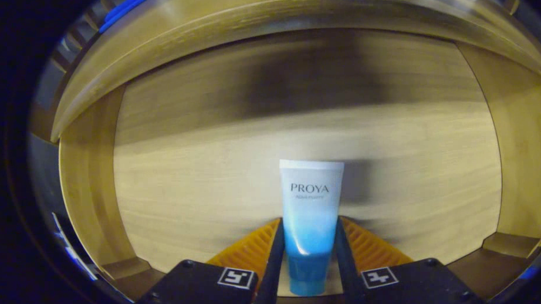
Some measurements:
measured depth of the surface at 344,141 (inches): 5.1
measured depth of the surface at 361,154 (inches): 4.9
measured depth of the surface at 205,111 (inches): 6.3
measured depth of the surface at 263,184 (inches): 5.4
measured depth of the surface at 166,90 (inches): 7.0
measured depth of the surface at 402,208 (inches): 4.4
